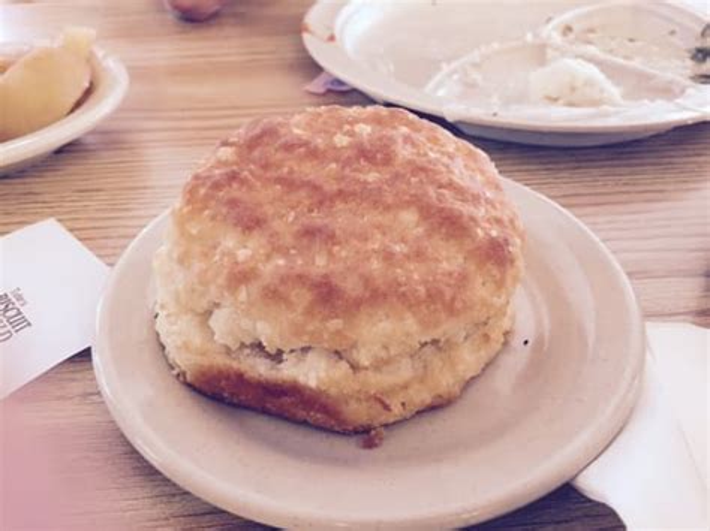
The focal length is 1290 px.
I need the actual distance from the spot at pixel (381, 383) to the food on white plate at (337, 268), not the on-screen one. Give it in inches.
1.2 inches
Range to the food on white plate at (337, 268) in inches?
12.8 inches
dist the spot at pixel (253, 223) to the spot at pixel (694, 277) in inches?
5.8 inches
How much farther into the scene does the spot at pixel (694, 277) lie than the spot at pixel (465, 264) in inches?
2.7 inches
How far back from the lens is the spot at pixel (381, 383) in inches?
12.7 inches
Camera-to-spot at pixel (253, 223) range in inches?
13.2 inches
